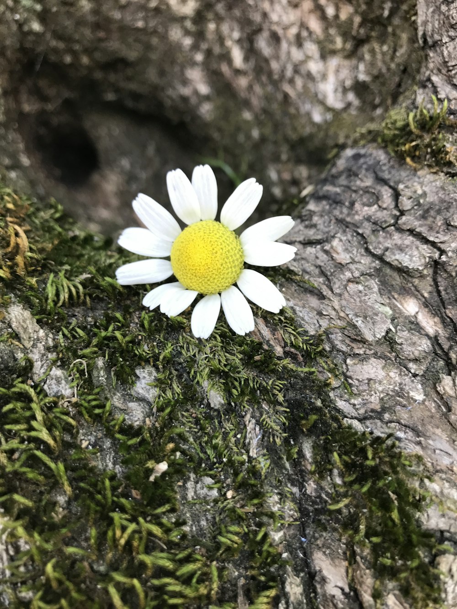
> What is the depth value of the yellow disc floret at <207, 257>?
2.6 in
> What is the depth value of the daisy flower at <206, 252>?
2.6 in
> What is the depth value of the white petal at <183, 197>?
2.7 in
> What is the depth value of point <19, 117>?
3.4 in
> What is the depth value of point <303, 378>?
2.5 in
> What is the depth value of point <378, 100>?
3.3 in
